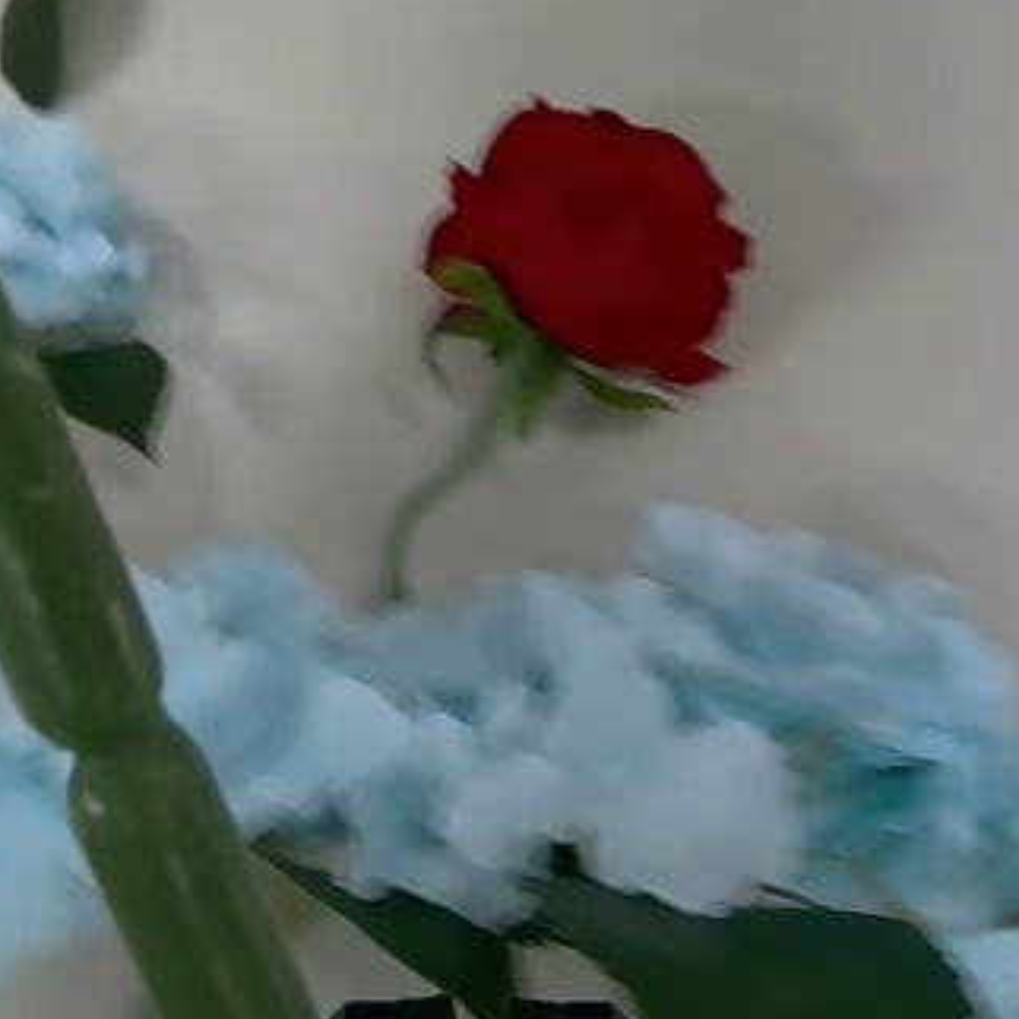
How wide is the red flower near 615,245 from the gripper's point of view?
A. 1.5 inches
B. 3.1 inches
B
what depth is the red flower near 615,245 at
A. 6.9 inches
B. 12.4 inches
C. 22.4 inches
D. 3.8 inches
B
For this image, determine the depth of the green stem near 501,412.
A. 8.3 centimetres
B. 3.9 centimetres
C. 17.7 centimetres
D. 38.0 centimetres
D
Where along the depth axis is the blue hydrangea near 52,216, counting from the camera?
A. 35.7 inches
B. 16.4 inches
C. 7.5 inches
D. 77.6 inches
B
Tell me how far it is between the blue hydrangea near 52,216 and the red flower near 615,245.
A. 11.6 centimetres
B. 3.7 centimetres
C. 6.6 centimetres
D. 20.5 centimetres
D
